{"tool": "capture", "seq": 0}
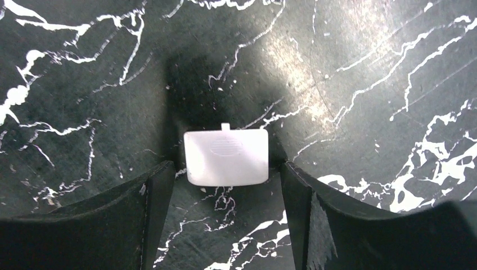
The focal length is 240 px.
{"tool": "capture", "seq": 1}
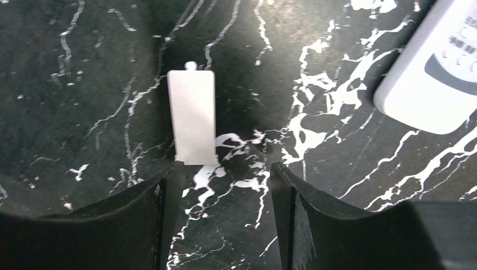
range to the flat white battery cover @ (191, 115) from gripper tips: 0.037 meters
